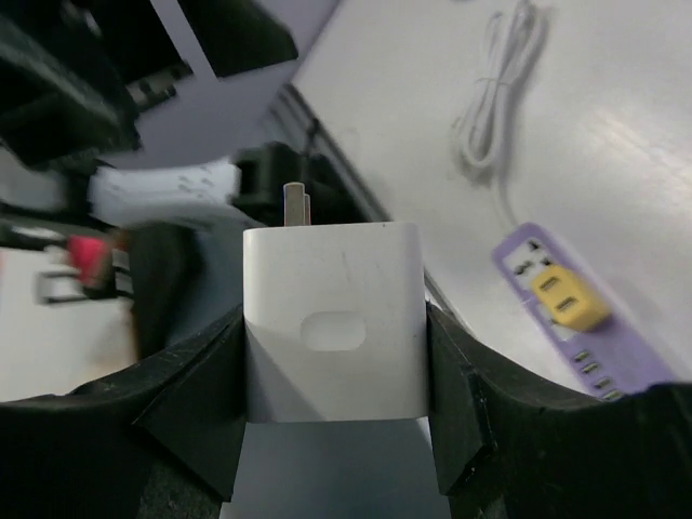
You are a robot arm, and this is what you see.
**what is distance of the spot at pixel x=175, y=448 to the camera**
Approx. 7.8 cm

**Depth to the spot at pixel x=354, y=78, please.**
Approx. 60.8 cm

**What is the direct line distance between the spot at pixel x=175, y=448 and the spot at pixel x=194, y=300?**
Approx. 80.1 cm

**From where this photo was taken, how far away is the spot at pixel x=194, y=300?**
Approx. 82.7 cm

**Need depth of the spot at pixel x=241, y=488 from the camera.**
Approx. 61.4 cm

